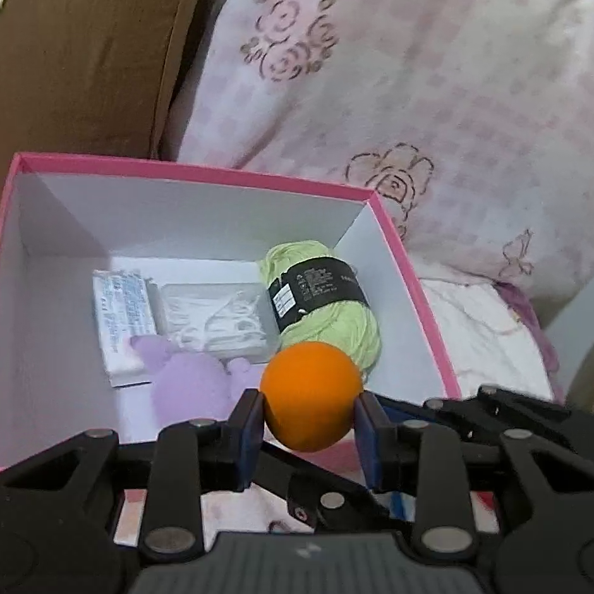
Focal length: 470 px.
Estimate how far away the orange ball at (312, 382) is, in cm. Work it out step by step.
Real span ≈ 3.9 cm
Edge pixels: (292, 450), (324, 343)
Apparent span = √((324 - 292)² + (450 - 343)²) = 112 px
Distance from the camera = focal length · real span / apparent span = 470 · 3.9 / 112 = 16.4 cm
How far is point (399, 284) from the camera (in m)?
0.368
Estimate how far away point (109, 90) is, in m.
0.291
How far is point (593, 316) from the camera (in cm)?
90.1
